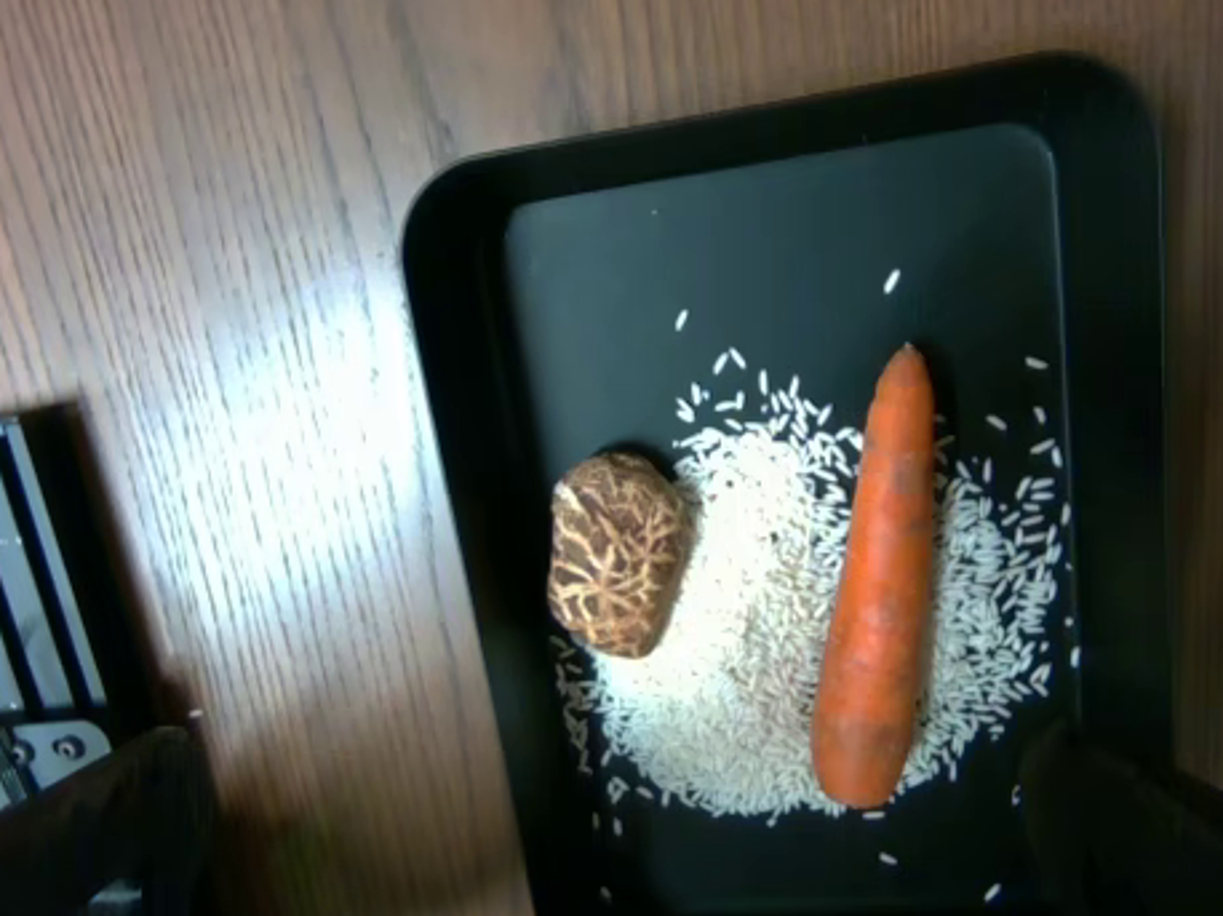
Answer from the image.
**Question:** The carrot would fall on which page of a book spread, right or left, if the image is printed mirrored?
**Answer:** left

**Question:** Seen through the back of a slide of this image, which side holds the black tray @ [965, 177], right or left?
**Answer:** left

